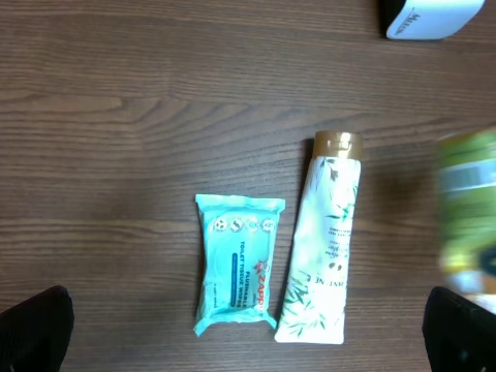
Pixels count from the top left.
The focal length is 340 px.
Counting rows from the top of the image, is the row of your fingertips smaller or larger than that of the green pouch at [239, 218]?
larger
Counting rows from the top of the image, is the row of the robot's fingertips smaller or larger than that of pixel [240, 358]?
smaller
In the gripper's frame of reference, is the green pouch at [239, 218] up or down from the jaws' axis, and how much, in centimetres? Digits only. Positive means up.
-9.5
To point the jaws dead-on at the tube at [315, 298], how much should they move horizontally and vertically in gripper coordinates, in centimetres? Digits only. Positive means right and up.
[+6.9, -16.1]
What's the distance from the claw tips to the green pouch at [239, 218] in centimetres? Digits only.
22.4
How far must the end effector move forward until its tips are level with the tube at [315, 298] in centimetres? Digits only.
16.7
